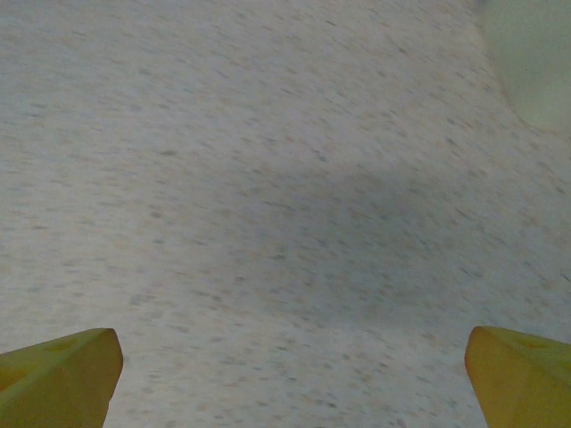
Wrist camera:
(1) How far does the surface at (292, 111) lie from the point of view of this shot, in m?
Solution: roughly 0.238 meters
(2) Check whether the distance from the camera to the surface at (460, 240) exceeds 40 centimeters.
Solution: nope
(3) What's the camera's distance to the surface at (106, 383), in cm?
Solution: roughly 8.7 centimeters
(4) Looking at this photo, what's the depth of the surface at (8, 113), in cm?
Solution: roughly 24.8 centimeters
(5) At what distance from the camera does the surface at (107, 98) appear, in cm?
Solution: roughly 24.9 centimeters
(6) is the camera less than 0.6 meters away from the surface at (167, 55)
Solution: yep
